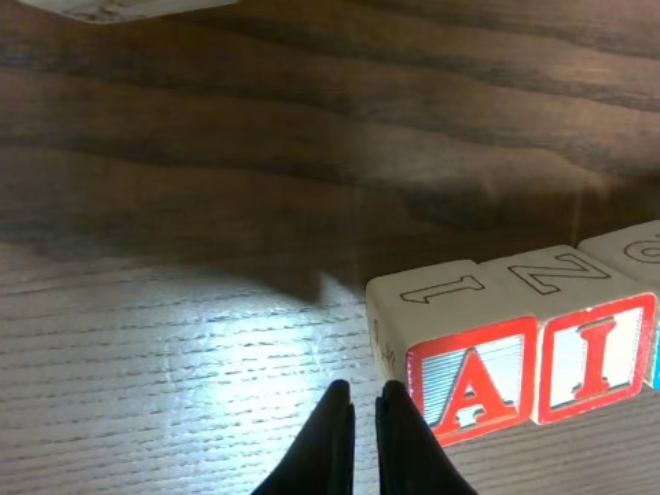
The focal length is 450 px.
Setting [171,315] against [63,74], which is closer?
[63,74]

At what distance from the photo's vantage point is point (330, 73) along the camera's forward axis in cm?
9.3

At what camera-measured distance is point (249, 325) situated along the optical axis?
0.110 meters

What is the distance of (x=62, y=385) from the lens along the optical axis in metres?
0.107

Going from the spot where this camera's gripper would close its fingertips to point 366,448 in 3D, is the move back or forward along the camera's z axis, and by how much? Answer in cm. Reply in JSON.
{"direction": "forward", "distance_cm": 3.8}

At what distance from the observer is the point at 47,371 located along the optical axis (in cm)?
10.5

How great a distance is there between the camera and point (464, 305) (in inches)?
3.76

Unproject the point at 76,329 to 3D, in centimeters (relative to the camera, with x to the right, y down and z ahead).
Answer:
(-5.6, 1.8, 10.2)

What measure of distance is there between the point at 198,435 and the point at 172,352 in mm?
26

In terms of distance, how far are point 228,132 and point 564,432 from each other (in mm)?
146

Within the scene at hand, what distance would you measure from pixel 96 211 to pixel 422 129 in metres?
0.071

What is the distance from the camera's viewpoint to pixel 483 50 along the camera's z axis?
9.7cm

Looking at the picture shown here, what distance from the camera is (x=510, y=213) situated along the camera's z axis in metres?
0.113

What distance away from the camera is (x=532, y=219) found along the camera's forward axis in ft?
0.378

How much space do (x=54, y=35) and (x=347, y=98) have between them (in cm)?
5.4

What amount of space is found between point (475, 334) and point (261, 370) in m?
0.056

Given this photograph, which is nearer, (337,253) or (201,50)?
(201,50)

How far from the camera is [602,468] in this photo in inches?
6.35

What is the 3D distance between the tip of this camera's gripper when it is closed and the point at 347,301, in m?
0.027

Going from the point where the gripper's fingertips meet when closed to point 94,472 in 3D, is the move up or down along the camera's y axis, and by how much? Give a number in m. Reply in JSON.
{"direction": "down", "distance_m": 0.023}

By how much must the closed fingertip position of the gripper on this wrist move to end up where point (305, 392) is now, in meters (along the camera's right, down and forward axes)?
(-0.012, 0.005, 0.026)

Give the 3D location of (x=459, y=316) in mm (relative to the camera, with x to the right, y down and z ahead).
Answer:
(27, 15, 92)

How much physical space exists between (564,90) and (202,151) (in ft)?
0.280

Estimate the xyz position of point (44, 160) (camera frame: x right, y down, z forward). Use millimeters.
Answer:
(-54, -17, 89)
